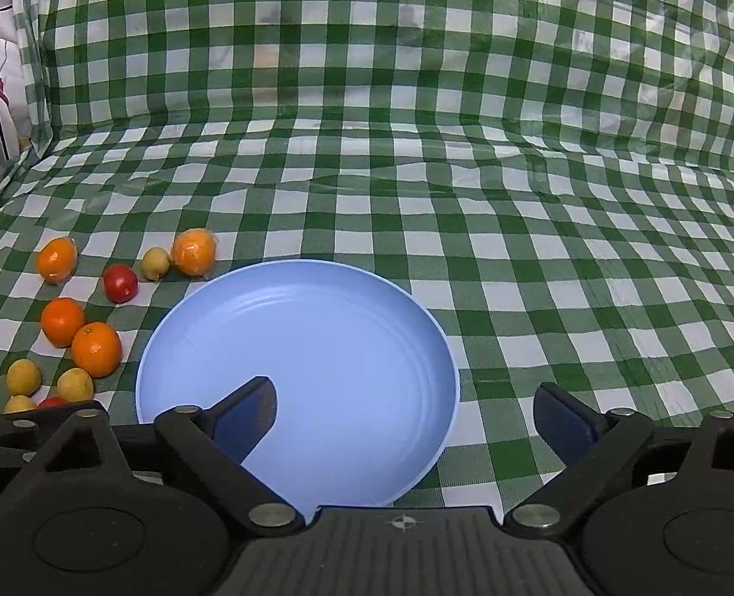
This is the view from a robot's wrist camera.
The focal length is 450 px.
**Point (x=74, y=307): less than 100 mm from camera? Format: JSON**
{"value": false}

**Report the depth value at point (x=652, y=82). Give it in millimetres. Roughly is fine. Format: JSON**
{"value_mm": 518}

**Need depth of point (x=369, y=358) from the camera. Give it in millimetres. Roughly is fine. Format: JSON**
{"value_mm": 304}

**Please estimate how far point (x=369, y=358) lies from point (x=74, y=307). Give it in millimetres. Roughly is fine. Format: JSON**
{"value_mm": 231}

**What's the range from the camera to point (x=440, y=471)? Give it in millimetres. Roughly is fine. Format: JSON**
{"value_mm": 251}

